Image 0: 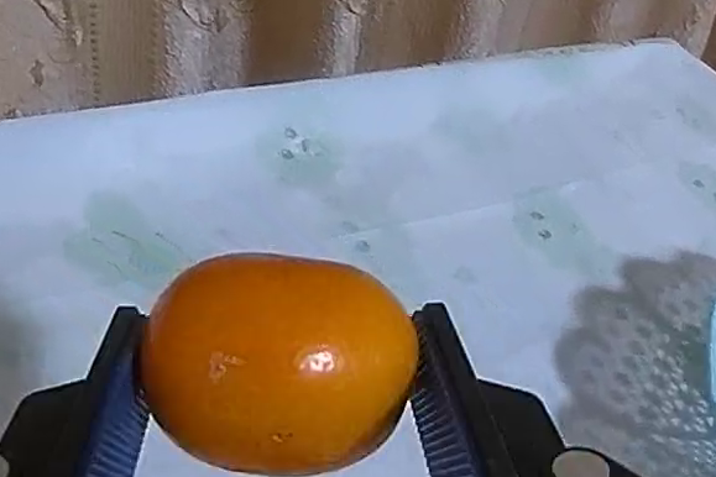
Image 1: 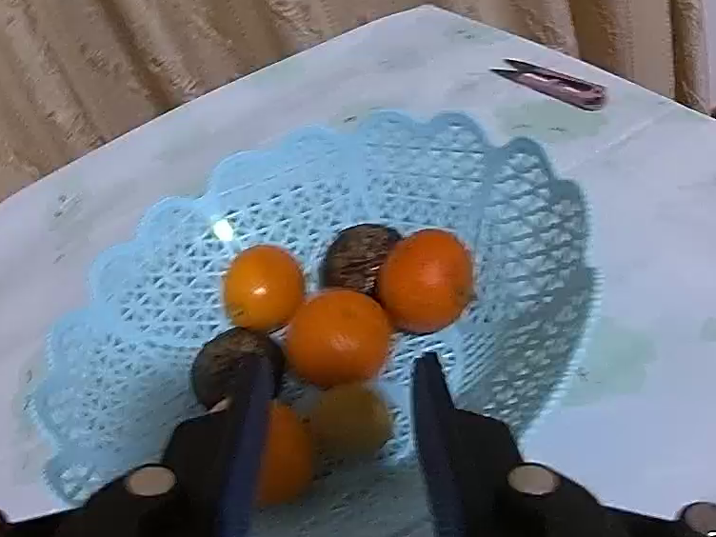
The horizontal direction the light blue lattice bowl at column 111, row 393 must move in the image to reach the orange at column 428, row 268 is right.
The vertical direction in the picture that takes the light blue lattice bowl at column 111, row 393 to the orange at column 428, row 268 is up.
